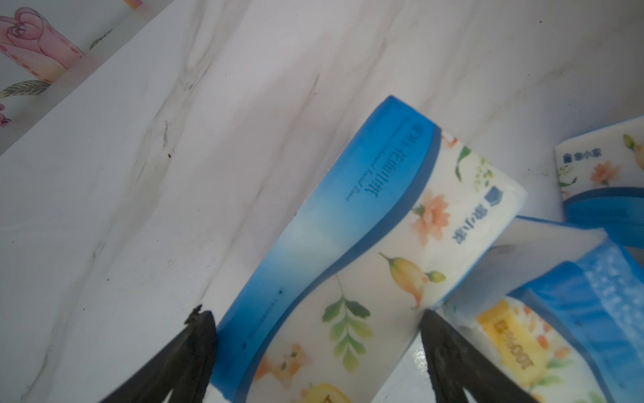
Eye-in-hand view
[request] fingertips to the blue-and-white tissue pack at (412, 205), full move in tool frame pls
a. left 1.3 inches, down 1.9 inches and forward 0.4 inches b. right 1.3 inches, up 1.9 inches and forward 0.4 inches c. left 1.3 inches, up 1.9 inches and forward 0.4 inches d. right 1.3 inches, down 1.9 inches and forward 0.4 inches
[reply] b
